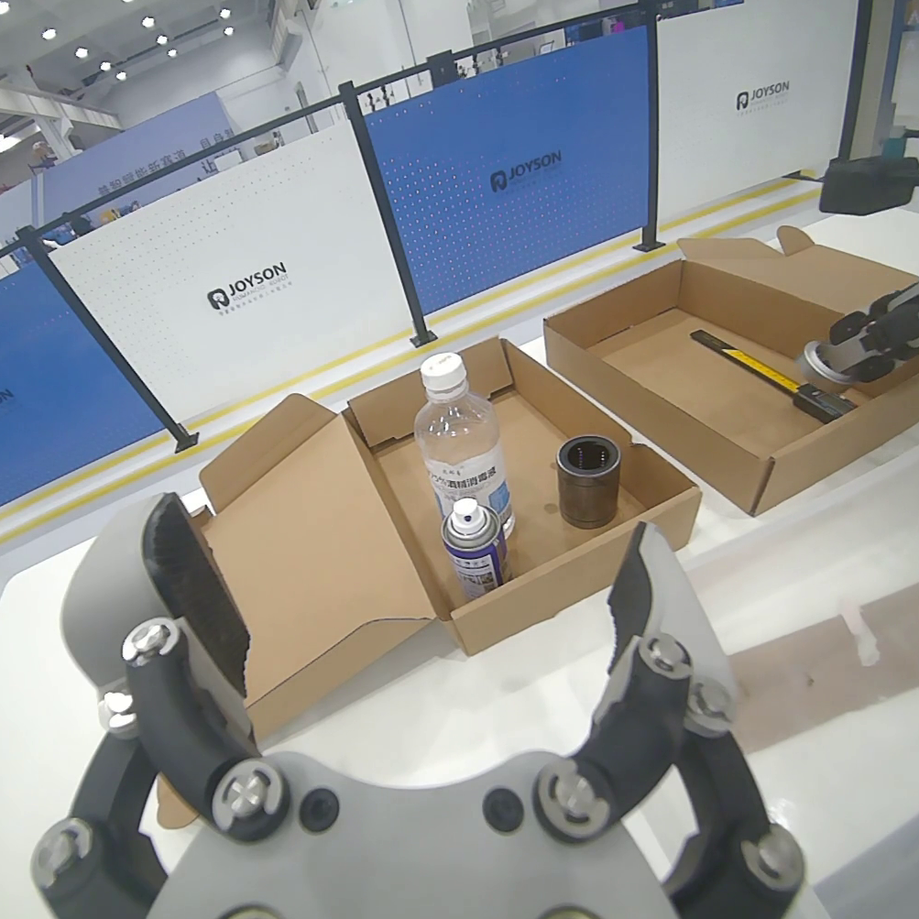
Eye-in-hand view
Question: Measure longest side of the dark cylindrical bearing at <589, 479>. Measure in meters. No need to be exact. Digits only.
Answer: 0.08

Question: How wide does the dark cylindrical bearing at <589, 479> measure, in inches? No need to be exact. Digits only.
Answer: 2

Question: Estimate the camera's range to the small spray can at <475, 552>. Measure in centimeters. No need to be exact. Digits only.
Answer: 31

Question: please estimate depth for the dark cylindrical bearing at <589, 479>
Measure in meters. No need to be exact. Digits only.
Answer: 0.35

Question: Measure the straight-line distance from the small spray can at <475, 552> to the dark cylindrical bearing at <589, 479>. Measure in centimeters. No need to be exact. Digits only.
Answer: 12

